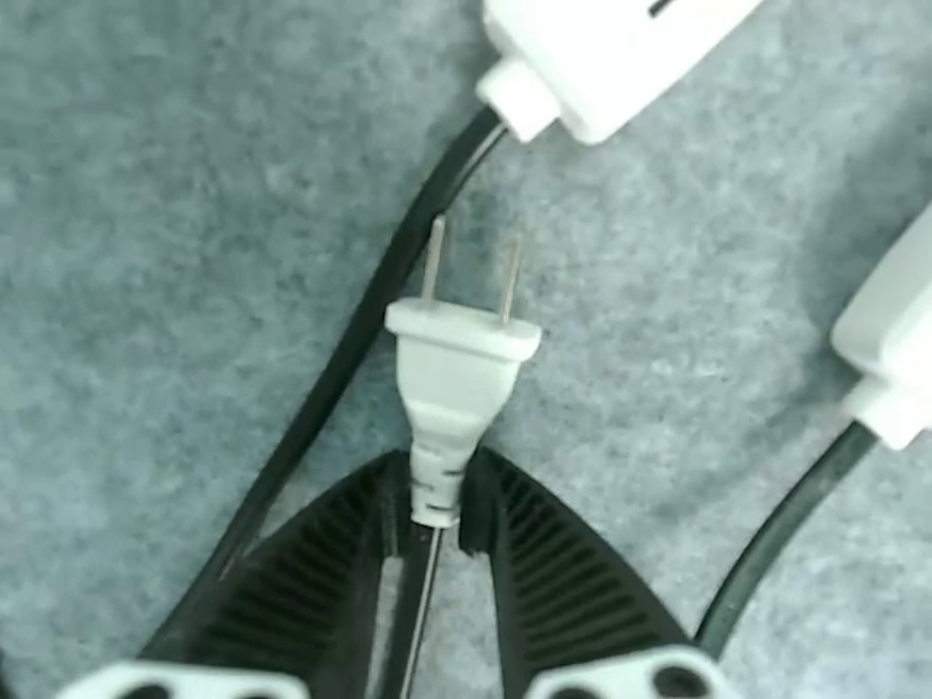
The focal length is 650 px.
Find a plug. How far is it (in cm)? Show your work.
Pixel: (441, 372)
Edges: (397, 347), (507, 398)
Size in the image = √((507 - 397)² + (398 - 347)²) = 121 px
True size ≈ 1.8 cm
Distance from the camera = focal length × true size / size in the image = 650 × 1.8 / 121 = 9.7 cm
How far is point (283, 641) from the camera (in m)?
0.082
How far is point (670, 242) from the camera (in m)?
0.104
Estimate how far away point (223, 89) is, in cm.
10.2
